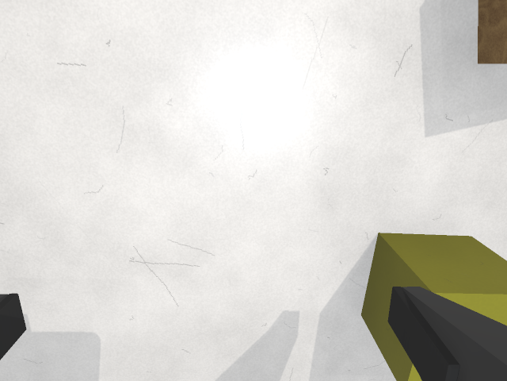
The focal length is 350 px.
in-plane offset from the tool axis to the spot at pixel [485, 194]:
Right: 105 millimeters, then up: 18 millimeters
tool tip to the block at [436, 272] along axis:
14 millimeters
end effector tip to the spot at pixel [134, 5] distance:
93 millimeters
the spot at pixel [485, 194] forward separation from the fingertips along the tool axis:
44 millimeters
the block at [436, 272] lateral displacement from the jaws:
Right: 72 millimeters
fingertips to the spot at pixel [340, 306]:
74 millimeters
